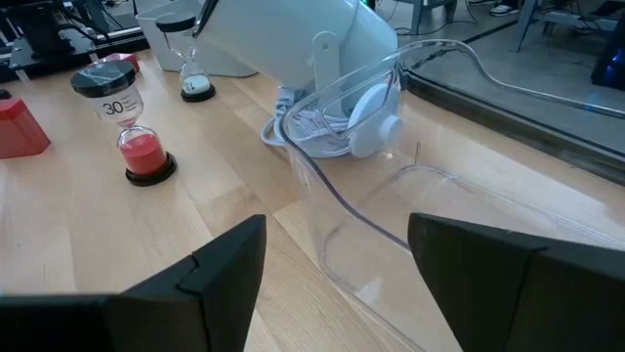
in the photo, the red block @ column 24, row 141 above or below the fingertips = above
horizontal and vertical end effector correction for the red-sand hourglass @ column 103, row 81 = 16.6 cm to the left; 3.8 cm up
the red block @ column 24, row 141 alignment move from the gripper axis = 31.6 cm to the left; 2.9 cm down
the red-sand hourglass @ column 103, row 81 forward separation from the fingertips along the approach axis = 15.0 cm
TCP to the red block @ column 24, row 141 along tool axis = 23.2 cm
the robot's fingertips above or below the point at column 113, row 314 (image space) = above
